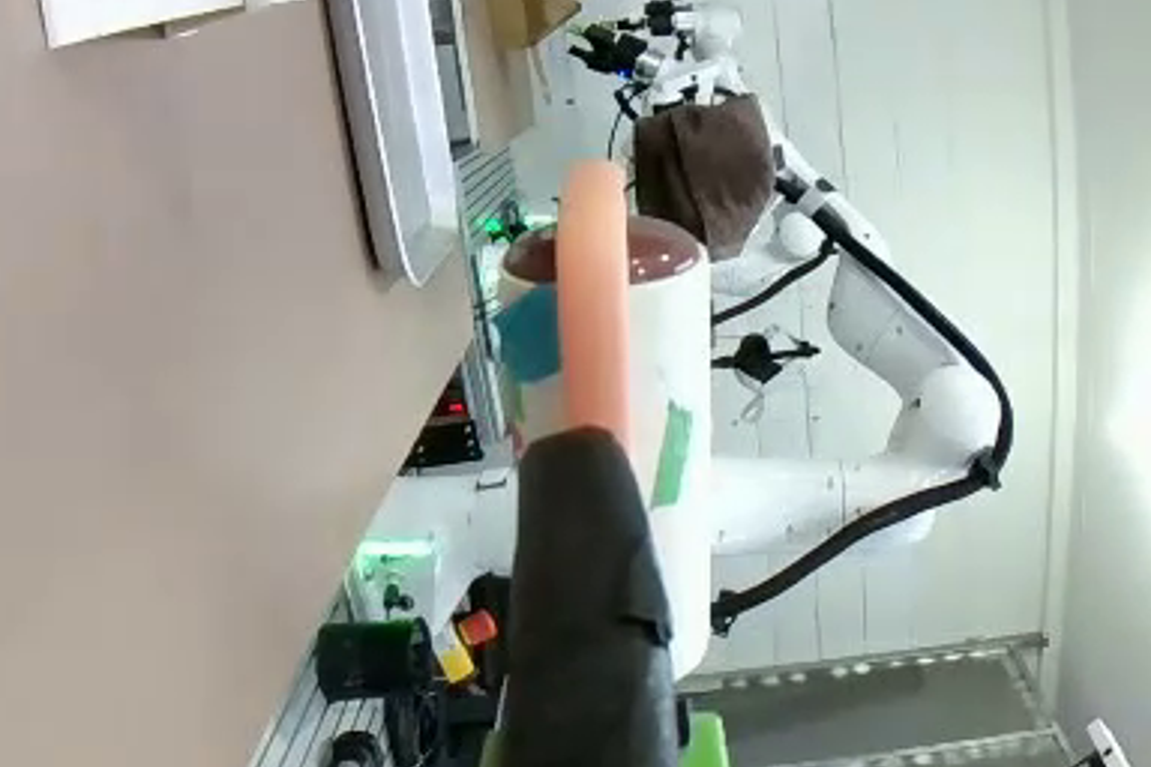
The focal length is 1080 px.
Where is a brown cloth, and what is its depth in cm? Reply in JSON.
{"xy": [705, 157], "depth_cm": 96.3}
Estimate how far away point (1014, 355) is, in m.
4.153
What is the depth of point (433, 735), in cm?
128.8
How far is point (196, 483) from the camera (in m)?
0.496
